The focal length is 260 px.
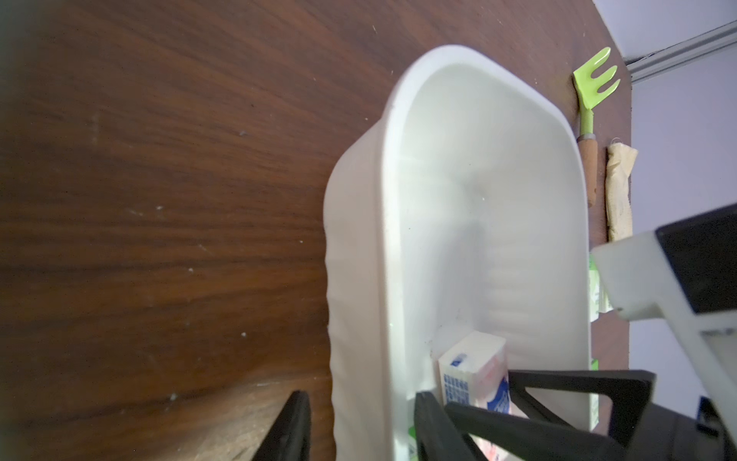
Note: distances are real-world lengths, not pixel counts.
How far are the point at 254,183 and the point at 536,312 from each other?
0.651 feet

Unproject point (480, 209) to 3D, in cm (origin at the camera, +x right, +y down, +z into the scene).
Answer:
(8.3, -2.5, 19.3)

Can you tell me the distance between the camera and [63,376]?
7.9 cm

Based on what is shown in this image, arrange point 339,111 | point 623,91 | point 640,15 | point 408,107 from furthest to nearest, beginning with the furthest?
point 623,91
point 640,15
point 339,111
point 408,107

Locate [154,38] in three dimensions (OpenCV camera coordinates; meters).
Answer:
(-0.076, -0.069, 0.092)

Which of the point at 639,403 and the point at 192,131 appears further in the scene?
the point at 639,403

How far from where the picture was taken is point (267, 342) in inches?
4.48

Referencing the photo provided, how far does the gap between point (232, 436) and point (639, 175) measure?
0.800 m

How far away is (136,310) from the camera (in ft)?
0.291

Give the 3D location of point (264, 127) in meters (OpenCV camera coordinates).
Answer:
(-0.046, -0.049, 0.114)

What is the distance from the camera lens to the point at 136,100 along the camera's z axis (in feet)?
0.293

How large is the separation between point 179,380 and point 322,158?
0.105 m

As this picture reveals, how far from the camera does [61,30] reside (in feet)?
0.260

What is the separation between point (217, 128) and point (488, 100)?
116 mm

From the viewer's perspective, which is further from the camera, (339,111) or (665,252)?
(339,111)

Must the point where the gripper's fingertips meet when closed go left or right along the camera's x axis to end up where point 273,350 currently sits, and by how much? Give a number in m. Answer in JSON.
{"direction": "left", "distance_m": 0.042}

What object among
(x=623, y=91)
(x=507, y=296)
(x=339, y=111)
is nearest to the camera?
(x=339, y=111)

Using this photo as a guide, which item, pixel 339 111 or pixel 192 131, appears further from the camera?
pixel 339 111

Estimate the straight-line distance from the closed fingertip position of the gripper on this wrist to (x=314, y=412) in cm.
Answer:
4.8

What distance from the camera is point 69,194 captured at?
3.14 inches

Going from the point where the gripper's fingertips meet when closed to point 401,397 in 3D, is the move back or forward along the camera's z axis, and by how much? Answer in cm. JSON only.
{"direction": "back", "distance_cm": 1.9}

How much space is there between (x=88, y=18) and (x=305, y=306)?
4.70 inches

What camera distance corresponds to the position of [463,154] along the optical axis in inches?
6.17

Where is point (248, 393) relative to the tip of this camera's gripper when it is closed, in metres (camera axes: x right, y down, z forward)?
(-0.051, 0.008, 0.014)

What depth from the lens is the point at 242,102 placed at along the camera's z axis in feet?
0.356

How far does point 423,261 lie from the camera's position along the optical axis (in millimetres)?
162

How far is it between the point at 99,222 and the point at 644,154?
2.722 ft
